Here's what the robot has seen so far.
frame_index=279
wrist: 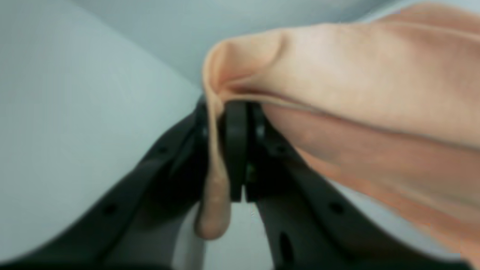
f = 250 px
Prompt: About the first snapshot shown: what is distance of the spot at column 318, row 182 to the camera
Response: 7.3 cm

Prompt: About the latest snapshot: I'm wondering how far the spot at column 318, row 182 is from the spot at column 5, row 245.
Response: 49.8 cm

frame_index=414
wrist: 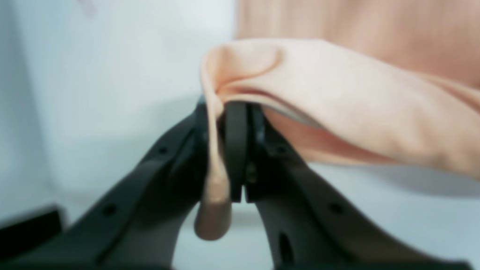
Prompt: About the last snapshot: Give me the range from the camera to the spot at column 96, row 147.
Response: 29.2 cm

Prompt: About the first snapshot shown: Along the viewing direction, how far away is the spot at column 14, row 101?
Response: 41.5 cm

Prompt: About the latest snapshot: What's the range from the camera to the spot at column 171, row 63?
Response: 23.4 cm

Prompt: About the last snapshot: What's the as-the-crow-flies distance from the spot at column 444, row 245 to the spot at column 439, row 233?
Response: 0.7 cm

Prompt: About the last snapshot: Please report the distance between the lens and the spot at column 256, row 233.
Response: 20.9 cm

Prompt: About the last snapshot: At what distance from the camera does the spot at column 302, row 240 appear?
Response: 6.9 cm

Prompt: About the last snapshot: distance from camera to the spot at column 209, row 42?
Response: 20.8 cm

